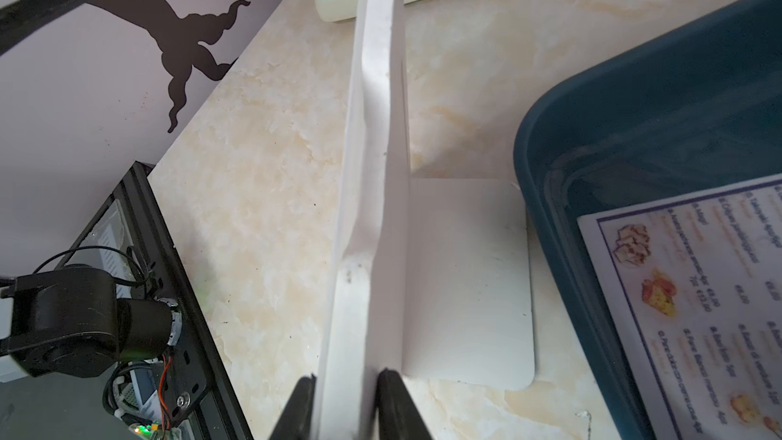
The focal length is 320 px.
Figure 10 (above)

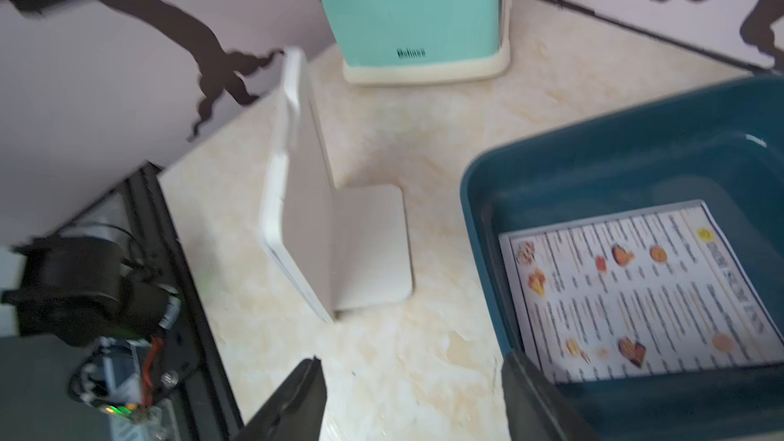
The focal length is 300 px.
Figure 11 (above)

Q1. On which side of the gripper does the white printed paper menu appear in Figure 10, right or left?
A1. right

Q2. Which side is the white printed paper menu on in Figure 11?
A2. right

